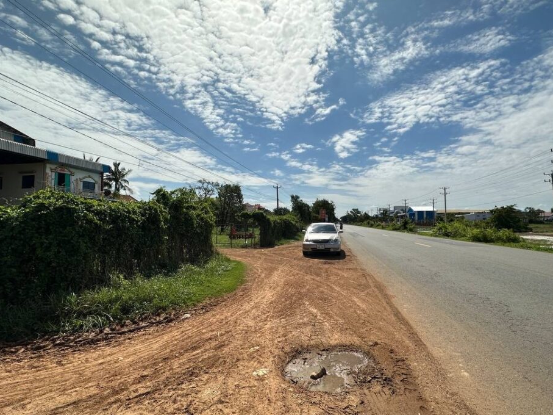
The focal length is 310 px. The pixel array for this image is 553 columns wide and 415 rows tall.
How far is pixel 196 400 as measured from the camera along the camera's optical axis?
2.94m

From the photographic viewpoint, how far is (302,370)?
3520 mm

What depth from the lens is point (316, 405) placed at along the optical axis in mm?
2798

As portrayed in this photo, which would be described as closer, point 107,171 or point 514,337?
point 514,337

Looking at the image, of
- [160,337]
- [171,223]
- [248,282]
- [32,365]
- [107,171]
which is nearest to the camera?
[32,365]

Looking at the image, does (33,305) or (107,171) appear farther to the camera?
(107,171)

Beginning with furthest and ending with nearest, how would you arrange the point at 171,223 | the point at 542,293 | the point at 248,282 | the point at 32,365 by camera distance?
1. the point at 171,223
2. the point at 248,282
3. the point at 542,293
4. the point at 32,365

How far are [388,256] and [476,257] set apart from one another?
3623 mm

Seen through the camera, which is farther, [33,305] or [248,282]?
[248,282]

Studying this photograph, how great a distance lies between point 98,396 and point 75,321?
2614 millimetres

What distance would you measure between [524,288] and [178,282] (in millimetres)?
8303

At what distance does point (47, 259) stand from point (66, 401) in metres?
3.53

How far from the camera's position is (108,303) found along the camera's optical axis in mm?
5782

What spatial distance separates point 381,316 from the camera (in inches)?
217

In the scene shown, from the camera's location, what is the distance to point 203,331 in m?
4.97

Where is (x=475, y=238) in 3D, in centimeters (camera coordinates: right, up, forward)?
(1970, -314, 2970)

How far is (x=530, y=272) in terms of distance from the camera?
353 inches

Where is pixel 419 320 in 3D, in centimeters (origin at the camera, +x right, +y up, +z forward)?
(251, -197, 528)

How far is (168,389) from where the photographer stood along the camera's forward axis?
316 cm

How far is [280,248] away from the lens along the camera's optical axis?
1947 cm

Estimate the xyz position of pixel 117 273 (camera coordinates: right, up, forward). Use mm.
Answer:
(-3746, -1571, 7315)

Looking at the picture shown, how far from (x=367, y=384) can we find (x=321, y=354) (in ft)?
2.85

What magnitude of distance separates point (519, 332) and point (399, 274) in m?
5.30
